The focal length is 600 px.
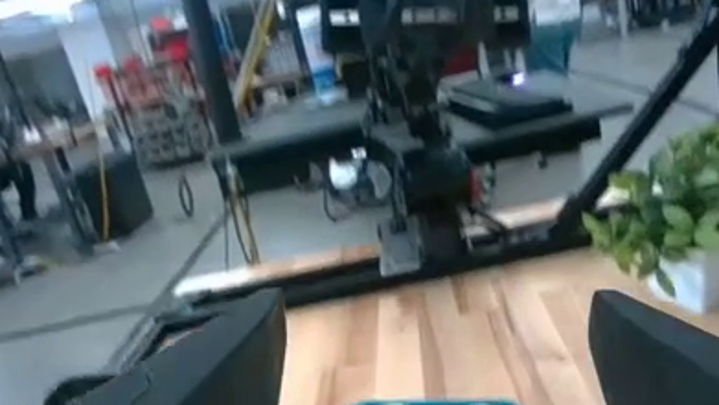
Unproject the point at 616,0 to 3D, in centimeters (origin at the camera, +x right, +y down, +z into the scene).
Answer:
(173.3, -135.4, 393.1)

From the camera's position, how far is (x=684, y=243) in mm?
479

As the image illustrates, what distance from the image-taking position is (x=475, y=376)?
19.89 inches

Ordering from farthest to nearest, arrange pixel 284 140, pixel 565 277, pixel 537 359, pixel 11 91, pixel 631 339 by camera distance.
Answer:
pixel 11 91 → pixel 284 140 → pixel 565 277 → pixel 537 359 → pixel 631 339

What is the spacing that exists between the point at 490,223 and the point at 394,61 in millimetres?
252

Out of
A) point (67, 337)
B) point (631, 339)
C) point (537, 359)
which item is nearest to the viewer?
point (631, 339)

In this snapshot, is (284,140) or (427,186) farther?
(284,140)

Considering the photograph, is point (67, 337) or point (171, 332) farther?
point (67, 337)

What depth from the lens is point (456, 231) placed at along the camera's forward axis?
695 millimetres

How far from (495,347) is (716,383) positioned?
490mm

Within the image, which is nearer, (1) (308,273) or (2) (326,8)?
(2) (326,8)

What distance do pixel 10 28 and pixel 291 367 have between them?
4.067 m

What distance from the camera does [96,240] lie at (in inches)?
154.04

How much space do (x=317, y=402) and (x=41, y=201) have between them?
3931 mm

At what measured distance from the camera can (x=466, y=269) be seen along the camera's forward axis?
27.60 inches

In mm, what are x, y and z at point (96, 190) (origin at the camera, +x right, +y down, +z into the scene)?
(-1680, -76, 3884)

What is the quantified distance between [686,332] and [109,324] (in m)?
3.087

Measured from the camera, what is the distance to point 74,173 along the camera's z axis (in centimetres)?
379.4

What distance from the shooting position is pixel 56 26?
3956 mm

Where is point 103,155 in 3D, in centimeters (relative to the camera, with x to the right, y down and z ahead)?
(-165.4, -30.3, 393.5)

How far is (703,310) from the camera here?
0.511 m

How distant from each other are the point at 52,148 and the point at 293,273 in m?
3.640

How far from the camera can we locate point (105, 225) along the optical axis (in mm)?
3916
